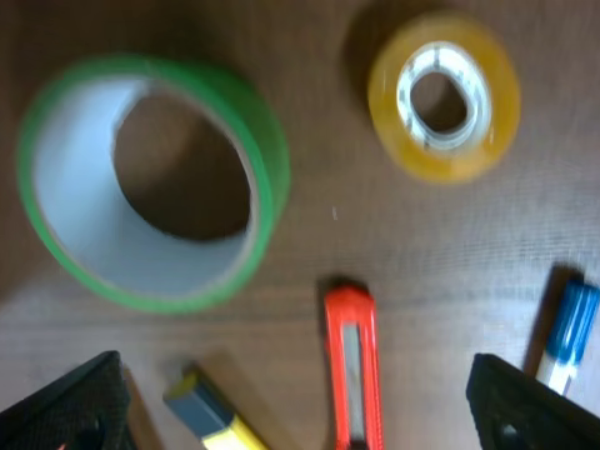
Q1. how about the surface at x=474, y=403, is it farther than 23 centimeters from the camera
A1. Nope

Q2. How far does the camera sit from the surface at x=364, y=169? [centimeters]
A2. 17.7 centimeters

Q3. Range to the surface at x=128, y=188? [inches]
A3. 7.5 inches

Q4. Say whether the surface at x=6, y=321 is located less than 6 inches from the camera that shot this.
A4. Nope

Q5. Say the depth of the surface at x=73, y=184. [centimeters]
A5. 15.7 centimeters

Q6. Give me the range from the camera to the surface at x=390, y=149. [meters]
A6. 0.155 meters

